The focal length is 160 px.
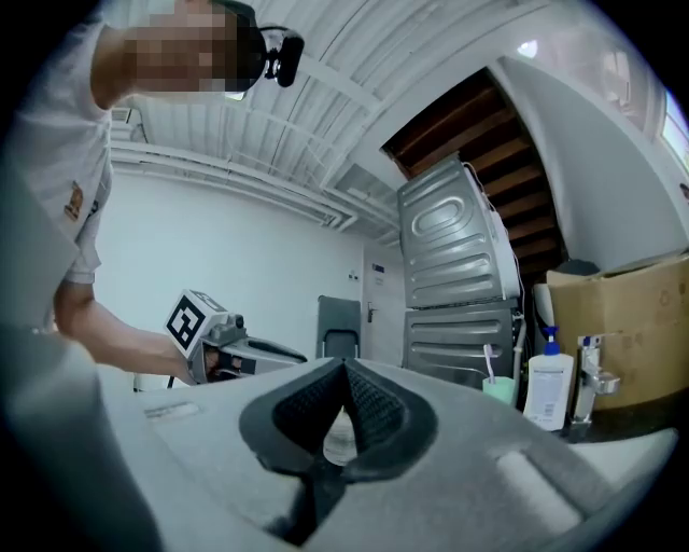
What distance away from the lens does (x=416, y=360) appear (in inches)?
28.31

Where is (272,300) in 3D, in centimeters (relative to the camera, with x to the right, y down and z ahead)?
(-85.9, 31.5, 181.6)

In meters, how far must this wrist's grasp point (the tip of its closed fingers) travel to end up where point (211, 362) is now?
0.173

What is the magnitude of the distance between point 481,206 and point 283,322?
2.042 meters

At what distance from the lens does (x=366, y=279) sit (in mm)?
2735

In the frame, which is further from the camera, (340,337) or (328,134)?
(340,337)

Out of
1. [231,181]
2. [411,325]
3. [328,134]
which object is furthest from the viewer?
[231,181]

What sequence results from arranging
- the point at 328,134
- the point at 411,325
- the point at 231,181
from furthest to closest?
the point at 231,181, the point at 328,134, the point at 411,325

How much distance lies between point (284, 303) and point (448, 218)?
1830mm

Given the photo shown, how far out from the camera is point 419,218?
87.4 cm

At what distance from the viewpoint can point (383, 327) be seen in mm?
2721

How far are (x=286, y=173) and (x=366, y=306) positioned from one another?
2.316m

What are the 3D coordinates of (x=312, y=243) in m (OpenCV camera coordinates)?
(-0.476, -0.442, 2.306)

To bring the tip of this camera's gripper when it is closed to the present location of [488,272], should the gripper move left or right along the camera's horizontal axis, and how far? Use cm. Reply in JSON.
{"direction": "right", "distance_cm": 58.3}

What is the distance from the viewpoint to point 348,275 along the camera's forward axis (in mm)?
2526

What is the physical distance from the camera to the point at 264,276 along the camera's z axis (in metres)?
1.825

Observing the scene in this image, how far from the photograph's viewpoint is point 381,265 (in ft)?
9.892

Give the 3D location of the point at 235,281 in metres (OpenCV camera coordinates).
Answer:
(-1.244, 0.094, 1.629)

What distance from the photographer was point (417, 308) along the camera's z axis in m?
0.801

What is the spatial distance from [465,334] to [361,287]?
6.814ft

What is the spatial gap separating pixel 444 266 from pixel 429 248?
0.135m

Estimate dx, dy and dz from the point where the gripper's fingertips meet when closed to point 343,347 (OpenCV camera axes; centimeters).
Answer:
(-1.4, 87.3, 182.1)

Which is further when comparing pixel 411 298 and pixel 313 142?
pixel 313 142

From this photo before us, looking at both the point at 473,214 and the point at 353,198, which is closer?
the point at 473,214

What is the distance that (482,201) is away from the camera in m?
0.614

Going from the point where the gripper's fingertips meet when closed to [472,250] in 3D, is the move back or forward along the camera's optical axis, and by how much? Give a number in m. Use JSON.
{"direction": "forward", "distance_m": 0.498}

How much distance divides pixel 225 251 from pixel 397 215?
231.2 cm
